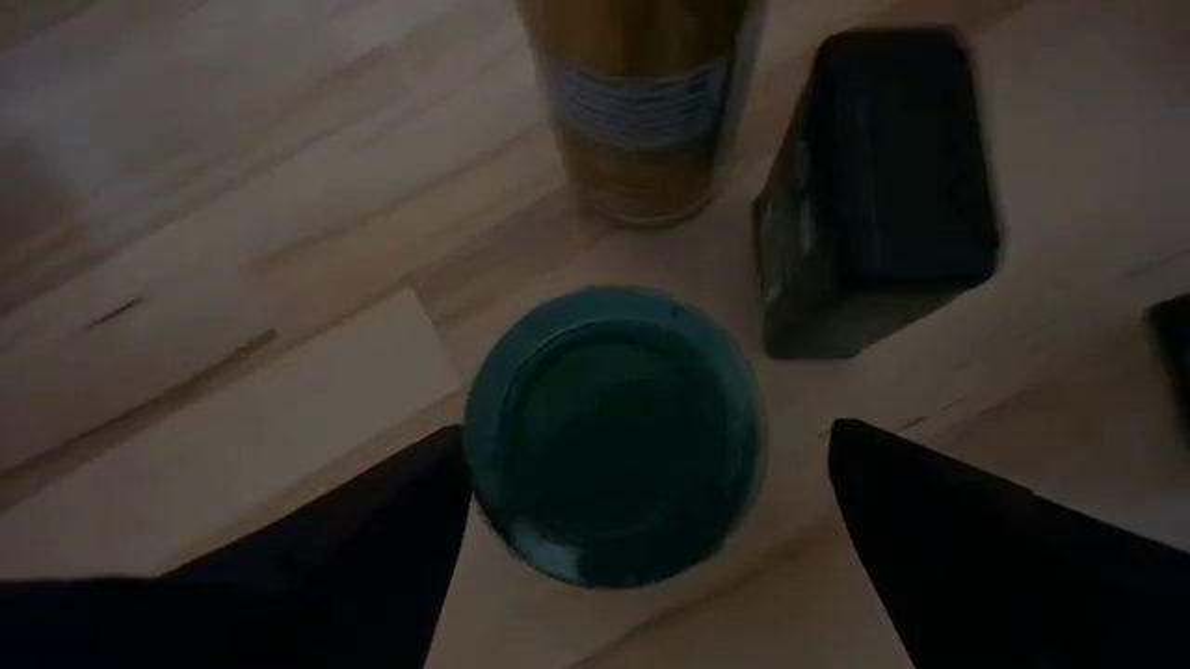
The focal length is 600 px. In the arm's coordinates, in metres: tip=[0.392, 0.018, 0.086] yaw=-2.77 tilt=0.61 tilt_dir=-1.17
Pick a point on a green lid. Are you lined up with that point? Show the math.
Green lid: at (614, 433)
Where the gripper would land if lowered vertically: (654, 444)
Error right in the picture ≈ -0.008 m
Error up in the picture ≈ 0.000 m
Picture right, in the arm's axes = (cos(yaw), sin(yaw)) = (cos(-2.77), sin(-2.77)) = (-0.932, -0.363)
Picture up, in the arm's axes = (-sin(yaw), cos(yaw)) = (0.363, -0.932)
Move = error right * picture right + error up * picture up = -0.008 * (-0.932, -0.363) + 0.000 * (0.363, -0.932) = (0.007, 0.003) m
Goal = tip + move = (0.392, 0.018) + (0.007, 0.003) = (0.399, 0.021) m
Length of the move = sqrt(0.007^2 + 0.003^2) = 0.008 m
Lined up (within 0.02 m)? 0.008 < 0.02, so yes
